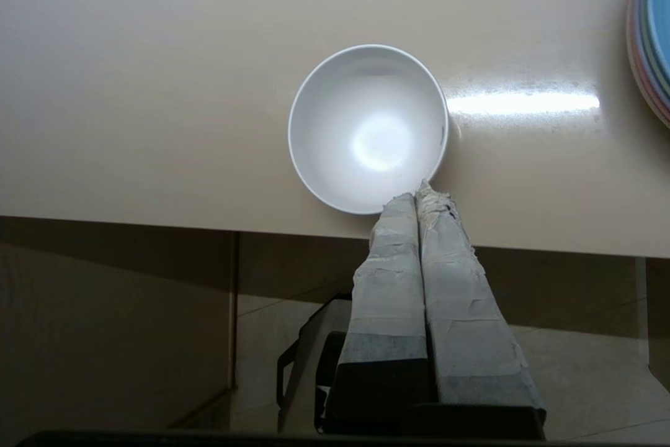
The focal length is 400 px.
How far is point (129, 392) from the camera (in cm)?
104.8
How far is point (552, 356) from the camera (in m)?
1.166
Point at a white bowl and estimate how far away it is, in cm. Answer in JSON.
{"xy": [370, 110], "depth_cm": 31.4}
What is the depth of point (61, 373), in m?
0.877
